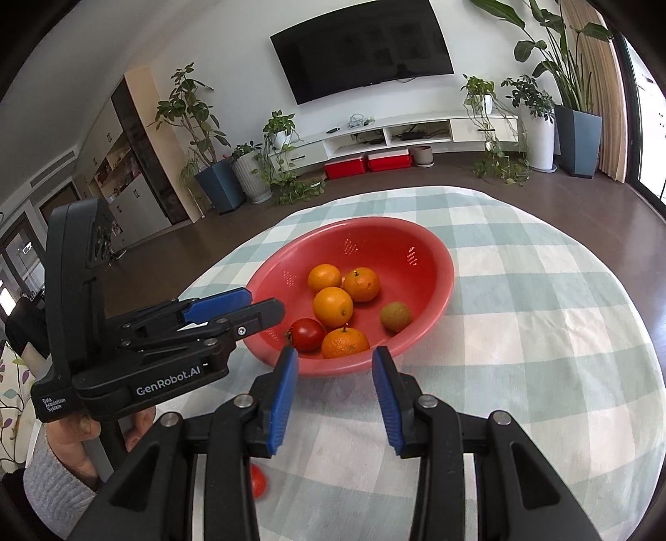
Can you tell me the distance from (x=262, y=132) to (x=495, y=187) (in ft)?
6.64

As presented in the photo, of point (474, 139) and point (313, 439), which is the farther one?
point (474, 139)

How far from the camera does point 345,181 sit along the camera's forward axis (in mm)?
1972

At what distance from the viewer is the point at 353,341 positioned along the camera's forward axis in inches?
7.63

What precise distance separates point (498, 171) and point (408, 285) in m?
1.70

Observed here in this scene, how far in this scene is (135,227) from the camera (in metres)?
3.16

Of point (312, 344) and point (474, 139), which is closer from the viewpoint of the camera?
point (312, 344)

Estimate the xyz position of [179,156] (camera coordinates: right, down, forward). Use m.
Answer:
(-1.843, -1.589, 2.339)

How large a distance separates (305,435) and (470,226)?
315 millimetres

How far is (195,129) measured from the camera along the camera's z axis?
2.00 m

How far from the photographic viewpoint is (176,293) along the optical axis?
1.56 meters

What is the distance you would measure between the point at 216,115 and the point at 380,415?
2.83 metres

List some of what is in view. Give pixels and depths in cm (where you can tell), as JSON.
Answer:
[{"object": "pale green-and-white checked cloth", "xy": [520, 333], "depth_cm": 17.5}, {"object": "low white cabinet", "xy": [391, 135], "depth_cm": 174.7}, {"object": "wall television", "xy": [362, 50]}]

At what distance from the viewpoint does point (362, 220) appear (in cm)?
28.1

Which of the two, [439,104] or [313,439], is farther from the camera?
[439,104]

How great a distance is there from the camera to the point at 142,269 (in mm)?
2337

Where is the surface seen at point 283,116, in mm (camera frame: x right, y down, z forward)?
(-429, -1479, 1792)

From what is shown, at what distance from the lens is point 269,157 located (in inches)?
77.00
